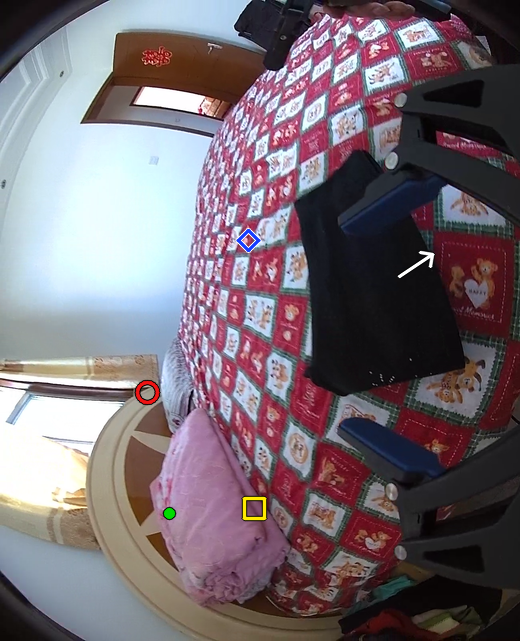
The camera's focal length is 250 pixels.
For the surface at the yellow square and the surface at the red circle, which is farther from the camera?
The surface at the red circle
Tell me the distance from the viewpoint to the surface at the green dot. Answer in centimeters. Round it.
47 cm
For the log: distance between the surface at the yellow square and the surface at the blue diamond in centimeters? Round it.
64 cm
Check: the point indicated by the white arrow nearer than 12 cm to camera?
No
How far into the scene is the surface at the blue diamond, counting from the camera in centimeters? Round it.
60 cm
